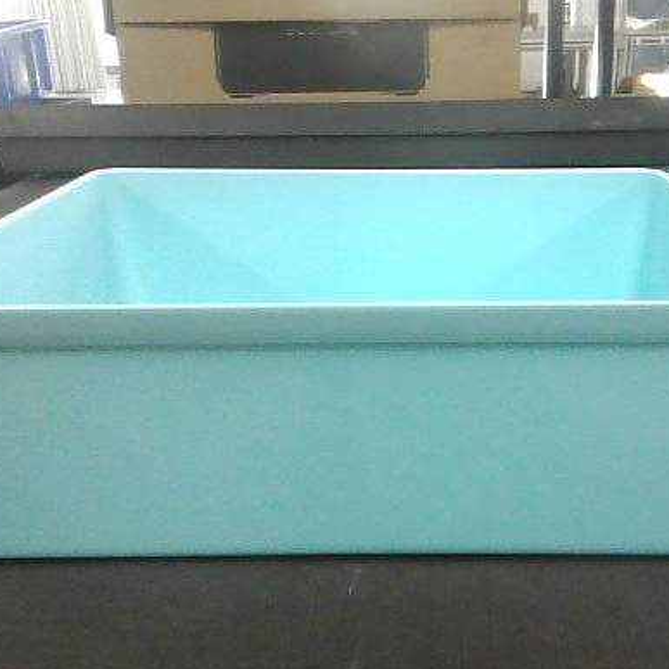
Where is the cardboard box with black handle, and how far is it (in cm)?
(175, 44), 101.1 cm
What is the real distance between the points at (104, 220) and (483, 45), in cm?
66.9
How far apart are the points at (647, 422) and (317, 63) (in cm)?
85.9
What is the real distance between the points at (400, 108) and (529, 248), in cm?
59.1
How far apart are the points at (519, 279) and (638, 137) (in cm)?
59.8
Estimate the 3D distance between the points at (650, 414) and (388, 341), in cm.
9.0
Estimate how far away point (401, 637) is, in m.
0.277
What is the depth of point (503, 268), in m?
0.497
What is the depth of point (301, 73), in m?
1.017
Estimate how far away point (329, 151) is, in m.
1.034
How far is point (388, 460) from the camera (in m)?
0.293
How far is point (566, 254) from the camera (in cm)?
49.2
